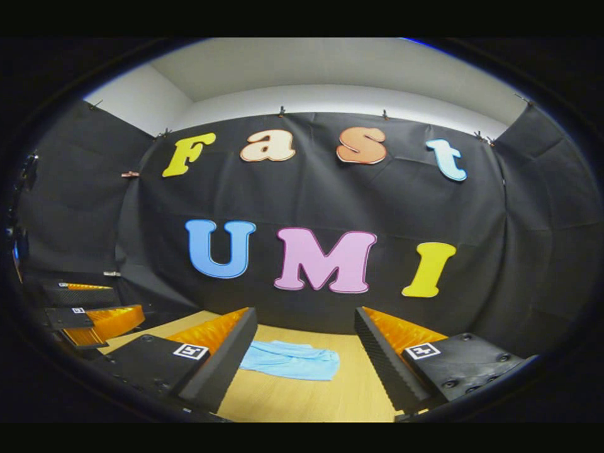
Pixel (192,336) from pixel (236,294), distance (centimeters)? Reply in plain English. About 75.4 cm, straight-line.
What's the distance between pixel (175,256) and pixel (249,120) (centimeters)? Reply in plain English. I'd say 80.9 cm.
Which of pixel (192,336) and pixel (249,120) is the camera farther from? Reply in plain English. That would be pixel (249,120).
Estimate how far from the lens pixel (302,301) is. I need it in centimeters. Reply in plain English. Somewhere near 71.2 cm.
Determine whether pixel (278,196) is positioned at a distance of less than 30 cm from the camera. No
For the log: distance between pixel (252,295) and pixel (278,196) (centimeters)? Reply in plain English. Best guess: 47.4 cm.
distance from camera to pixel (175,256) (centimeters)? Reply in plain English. Looks like 72.3 cm.
